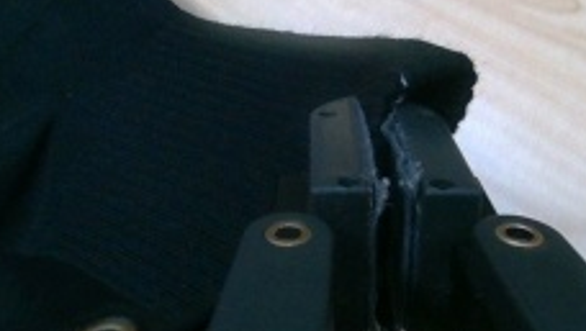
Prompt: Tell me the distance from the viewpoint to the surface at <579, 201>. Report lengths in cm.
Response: 20.0 cm.

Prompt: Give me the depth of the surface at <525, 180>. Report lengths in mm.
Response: 207 mm.

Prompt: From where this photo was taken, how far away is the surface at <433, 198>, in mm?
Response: 74 mm.

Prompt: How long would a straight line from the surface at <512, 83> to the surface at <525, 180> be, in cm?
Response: 4.4 cm.

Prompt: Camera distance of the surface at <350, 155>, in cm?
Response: 8.4 cm.

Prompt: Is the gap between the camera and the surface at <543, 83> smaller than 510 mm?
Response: Yes.

